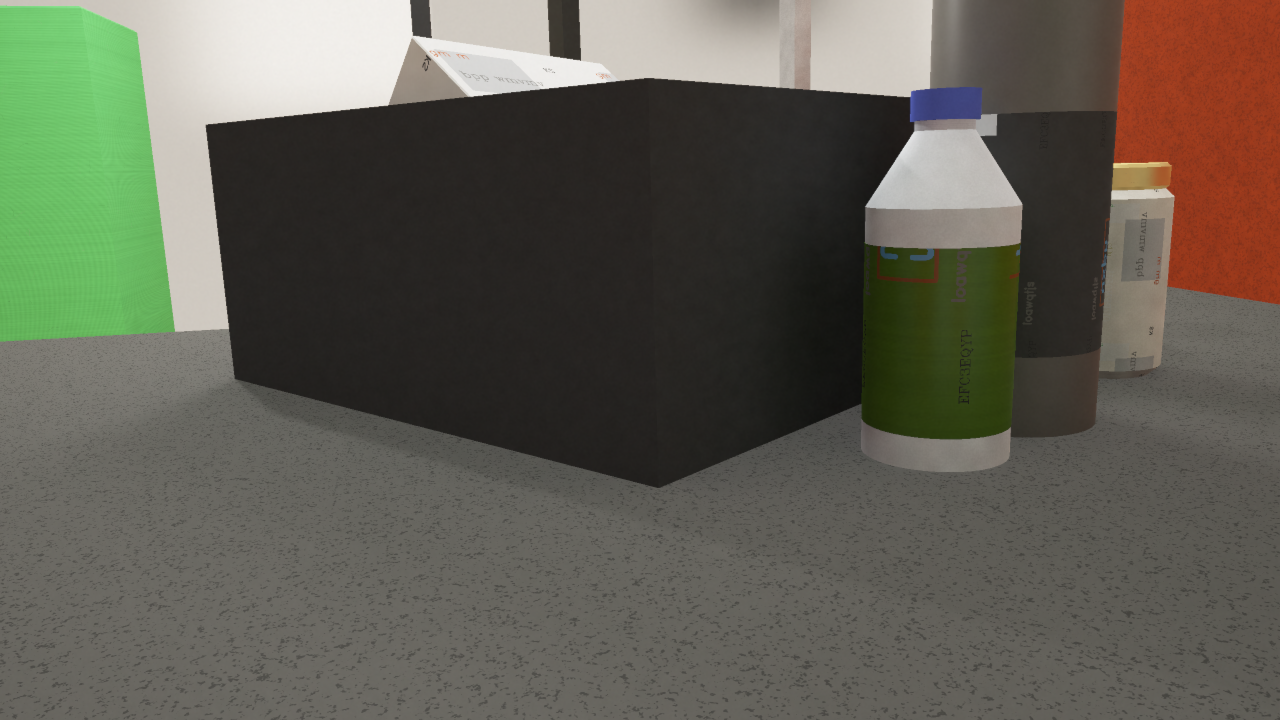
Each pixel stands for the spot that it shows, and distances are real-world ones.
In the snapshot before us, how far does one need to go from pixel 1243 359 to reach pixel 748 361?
1.273 feet

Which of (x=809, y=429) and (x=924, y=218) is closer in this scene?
(x=924, y=218)

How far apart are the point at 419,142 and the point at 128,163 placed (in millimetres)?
1581

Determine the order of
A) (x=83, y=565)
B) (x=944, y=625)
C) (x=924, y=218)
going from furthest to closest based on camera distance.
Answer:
(x=924, y=218) > (x=83, y=565) > (x=944, y=625)

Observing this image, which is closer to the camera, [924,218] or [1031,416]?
[924,218]

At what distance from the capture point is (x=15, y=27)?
159.0 centimetres

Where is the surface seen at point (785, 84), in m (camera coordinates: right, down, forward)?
(0.499, -0.944, 3.278)

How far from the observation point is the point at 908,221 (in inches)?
16.04

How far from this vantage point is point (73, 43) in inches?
63.41

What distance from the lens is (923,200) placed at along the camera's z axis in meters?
0.40

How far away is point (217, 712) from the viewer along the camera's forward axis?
0.25 metres

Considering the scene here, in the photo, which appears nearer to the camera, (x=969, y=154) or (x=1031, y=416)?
(x=969, y=154)

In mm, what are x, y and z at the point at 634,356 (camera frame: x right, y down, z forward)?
(-2, -1, 408)

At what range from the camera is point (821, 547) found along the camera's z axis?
0.34m

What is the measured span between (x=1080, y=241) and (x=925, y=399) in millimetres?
117

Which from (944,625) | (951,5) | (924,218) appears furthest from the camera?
(951,5)

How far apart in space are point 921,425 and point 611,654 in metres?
0.21

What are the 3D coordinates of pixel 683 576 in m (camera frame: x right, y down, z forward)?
(0.015, 0.073, 0.323)

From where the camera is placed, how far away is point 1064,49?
0.43 meters

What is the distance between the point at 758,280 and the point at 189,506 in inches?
10.63

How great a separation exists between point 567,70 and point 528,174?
221 mm

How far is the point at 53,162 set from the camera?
1.64 m

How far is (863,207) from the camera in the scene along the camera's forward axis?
1.706 feet
